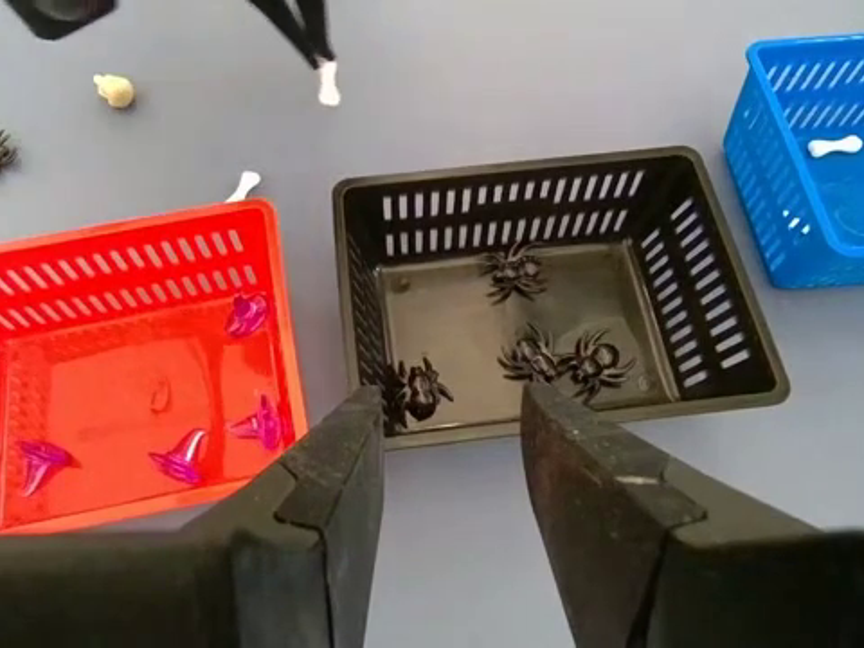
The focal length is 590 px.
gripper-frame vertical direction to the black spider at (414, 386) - down
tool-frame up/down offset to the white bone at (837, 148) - up 1.4in
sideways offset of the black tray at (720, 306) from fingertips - right 4.7in
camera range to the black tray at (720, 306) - 9.1in
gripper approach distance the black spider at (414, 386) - 5.4in
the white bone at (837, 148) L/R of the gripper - right
